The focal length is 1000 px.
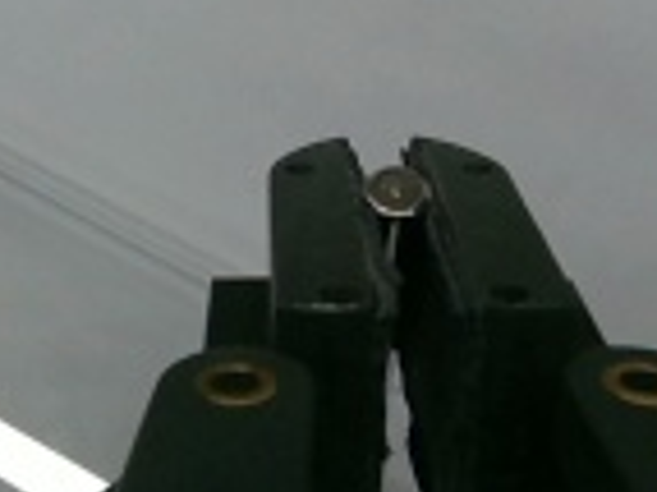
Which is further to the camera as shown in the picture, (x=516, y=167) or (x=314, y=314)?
(x=516, y=167)

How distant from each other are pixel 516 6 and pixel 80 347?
4.15 inches

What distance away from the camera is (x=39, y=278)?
0.523 feet

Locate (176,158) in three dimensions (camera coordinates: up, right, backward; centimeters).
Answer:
(1.5, -2.6, -17.2)

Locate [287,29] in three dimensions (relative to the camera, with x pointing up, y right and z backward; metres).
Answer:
(0.041, -0.008, -0.188)

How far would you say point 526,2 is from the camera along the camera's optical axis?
19.4 centimetres

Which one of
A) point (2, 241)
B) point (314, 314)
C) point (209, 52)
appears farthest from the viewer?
point (209, 52)

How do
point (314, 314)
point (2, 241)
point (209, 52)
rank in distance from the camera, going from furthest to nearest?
point (209, 52), point (2, 241), point (314, 314)

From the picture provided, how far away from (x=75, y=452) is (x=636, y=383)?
93mm

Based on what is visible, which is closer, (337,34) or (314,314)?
(314,314)

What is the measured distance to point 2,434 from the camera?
0.480 feet

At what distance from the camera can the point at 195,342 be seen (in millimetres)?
155

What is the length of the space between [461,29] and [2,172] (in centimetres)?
8.9

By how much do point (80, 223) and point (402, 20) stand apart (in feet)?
0.24

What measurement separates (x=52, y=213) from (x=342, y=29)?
0.07m

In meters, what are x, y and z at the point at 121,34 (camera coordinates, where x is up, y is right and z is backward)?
(0.040, -0.039, -0.186)

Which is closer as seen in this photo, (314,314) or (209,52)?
(314,314)

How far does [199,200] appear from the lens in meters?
0.17

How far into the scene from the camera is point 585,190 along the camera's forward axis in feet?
0.57

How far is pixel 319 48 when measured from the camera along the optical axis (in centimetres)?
18.6

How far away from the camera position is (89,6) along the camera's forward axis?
0.19 metres

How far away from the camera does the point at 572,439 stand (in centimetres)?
7.4
